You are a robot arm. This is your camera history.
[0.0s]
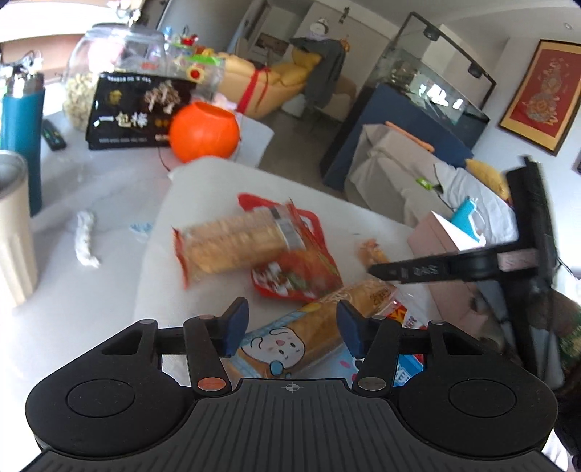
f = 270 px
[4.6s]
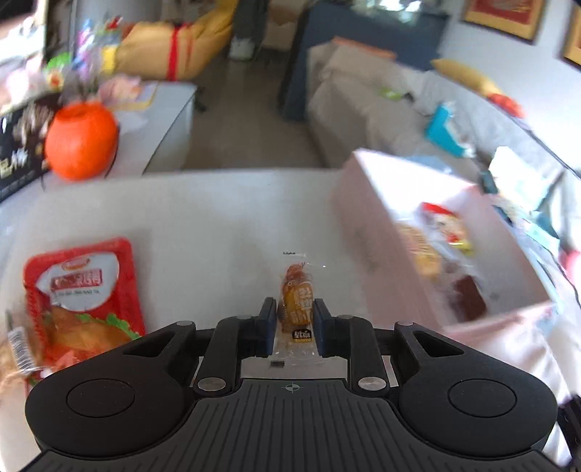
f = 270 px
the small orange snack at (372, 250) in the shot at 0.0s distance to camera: 12.4 inches
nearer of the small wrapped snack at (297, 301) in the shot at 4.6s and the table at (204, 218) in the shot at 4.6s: The small wrapped snack
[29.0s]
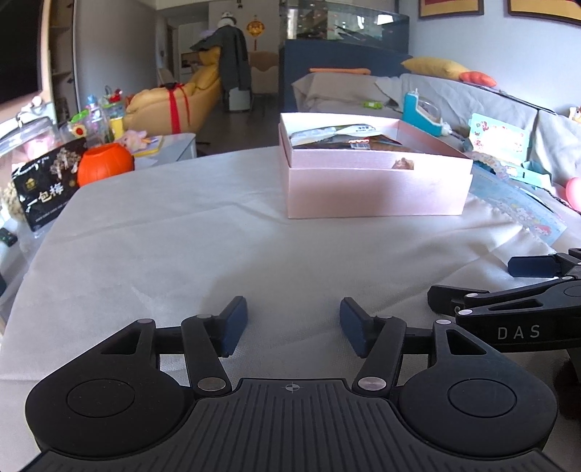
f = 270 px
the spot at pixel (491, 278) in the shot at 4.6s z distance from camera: 10.5 inches
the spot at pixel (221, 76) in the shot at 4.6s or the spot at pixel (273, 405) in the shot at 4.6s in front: The spot at pixel (273, 405) in the shot at 4.6s
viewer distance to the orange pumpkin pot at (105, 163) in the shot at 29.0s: 19.0 inches
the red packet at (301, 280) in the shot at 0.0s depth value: 8.5 inches
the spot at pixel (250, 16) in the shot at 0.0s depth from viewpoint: 151.9 inches
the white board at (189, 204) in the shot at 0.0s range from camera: 9.9 inches
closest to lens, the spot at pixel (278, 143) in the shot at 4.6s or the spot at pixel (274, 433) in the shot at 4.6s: The spot at pixel (274, 433) in the shot at 4.6s
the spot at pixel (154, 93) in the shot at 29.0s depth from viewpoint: 54.9 inches
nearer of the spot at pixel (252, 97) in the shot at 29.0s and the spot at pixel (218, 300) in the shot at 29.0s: The spot at pixel (218, 300) in the shot at 29.0s
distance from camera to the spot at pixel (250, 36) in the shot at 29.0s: 154.8 inches
